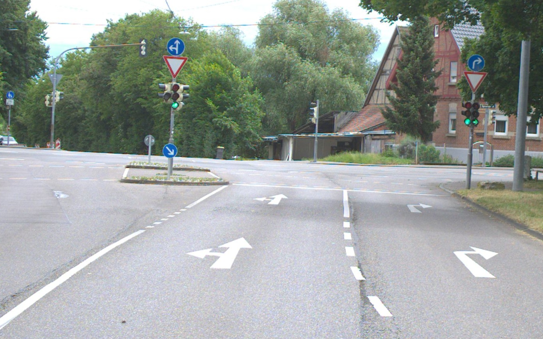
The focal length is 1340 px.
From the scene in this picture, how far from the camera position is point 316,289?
46.4ft

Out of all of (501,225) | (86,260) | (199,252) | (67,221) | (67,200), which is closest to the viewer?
(86,260)

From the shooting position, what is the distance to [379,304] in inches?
512

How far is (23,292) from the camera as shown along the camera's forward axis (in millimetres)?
13049

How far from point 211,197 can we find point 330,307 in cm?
1899

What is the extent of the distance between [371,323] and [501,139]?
220ft

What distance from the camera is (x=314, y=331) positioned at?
1100cm

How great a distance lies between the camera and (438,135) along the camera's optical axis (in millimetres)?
79170

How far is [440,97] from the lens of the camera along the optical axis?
77679mm

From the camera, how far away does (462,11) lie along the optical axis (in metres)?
29.6

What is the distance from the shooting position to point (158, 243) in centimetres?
1918

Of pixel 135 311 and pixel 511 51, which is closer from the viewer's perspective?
pixel 135 311

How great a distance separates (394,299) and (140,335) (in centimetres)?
364

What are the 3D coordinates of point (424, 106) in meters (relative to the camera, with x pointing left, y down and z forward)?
(-8.79, -3.64, 77.08)

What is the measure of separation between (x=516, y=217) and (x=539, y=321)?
667 inches

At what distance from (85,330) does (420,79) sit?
67805mm

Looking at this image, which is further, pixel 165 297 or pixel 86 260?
pixel 86 260

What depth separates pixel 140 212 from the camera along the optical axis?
84.1 ft

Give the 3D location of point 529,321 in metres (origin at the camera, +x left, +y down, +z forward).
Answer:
(-2.32, 1.36, 12.06)

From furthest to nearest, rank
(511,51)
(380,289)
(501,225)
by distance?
(511,51) > (501,225) > (380,289)

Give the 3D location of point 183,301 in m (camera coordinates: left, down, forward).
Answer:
(0.84, 1.26, 12.79)

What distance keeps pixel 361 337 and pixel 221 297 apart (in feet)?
8.80
